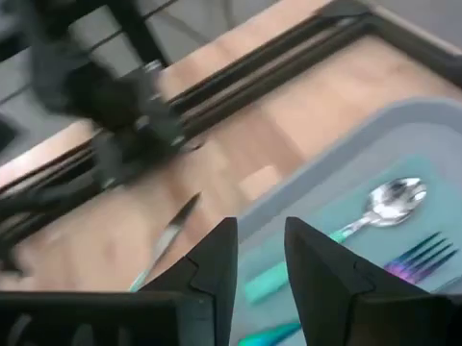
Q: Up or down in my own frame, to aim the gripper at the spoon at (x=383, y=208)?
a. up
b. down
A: b.
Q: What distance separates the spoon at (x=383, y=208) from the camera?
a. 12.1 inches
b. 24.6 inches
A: a.
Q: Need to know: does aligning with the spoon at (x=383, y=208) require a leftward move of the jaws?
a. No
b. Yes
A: a.
